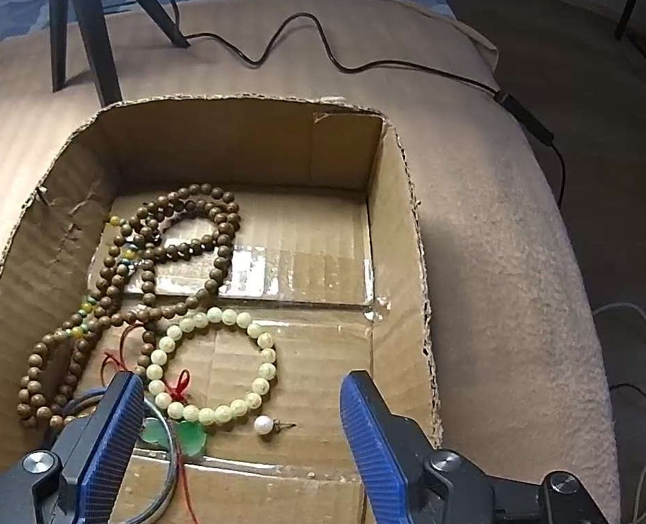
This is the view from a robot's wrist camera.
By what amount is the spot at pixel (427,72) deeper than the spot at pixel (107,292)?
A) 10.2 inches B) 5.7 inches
B
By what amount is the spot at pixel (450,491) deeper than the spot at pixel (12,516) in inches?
0.9 inches
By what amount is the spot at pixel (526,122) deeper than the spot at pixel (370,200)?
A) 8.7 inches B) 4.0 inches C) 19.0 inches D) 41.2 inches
B
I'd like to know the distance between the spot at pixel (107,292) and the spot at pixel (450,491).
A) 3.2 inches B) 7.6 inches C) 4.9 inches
B
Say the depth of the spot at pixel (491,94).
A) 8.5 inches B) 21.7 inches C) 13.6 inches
C
